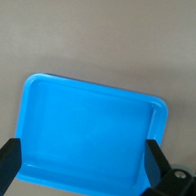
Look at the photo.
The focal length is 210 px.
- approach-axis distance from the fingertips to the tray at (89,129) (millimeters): 339
